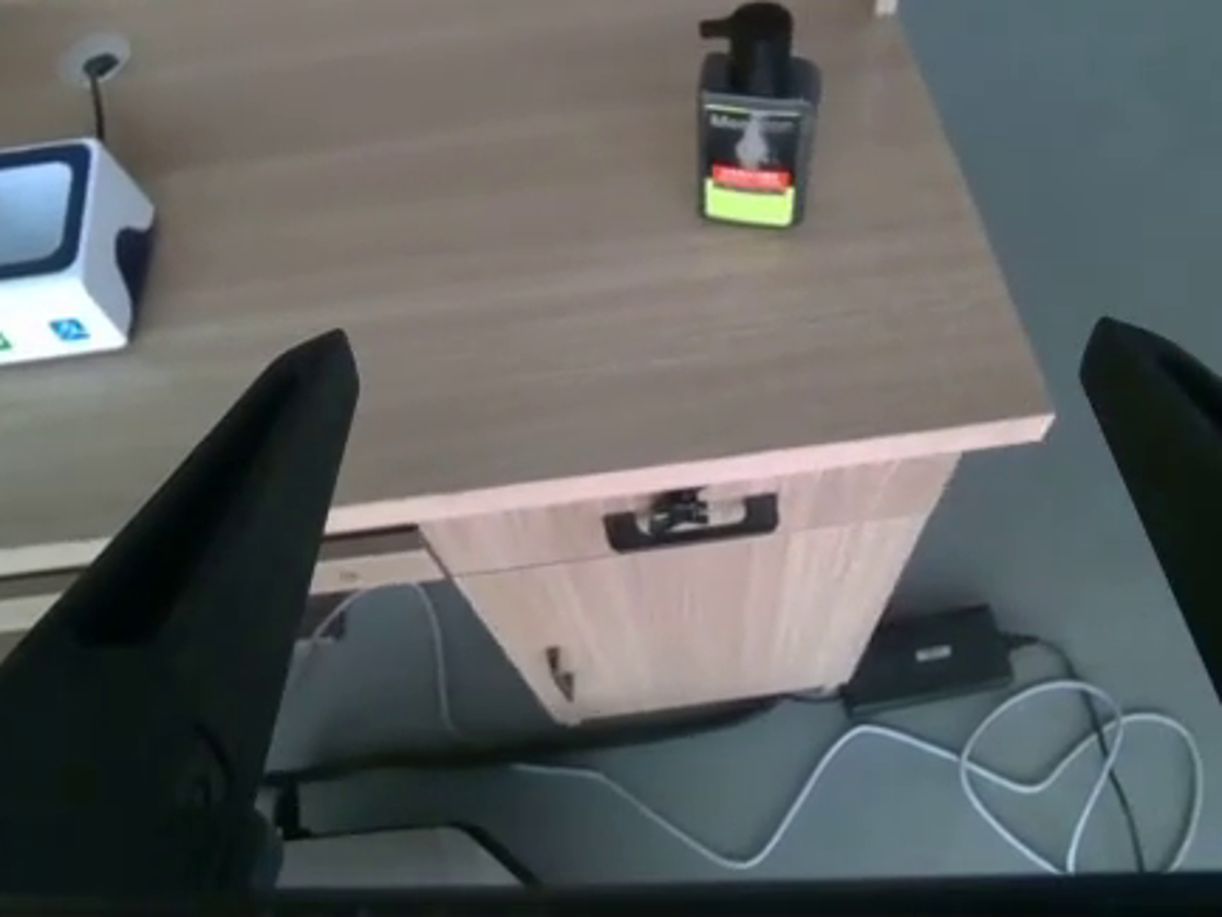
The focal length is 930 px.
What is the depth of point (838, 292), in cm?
53.5
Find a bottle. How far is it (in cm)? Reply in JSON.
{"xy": [762, 83], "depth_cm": 47.1}
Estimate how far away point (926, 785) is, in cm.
107.2
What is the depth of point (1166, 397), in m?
0.104
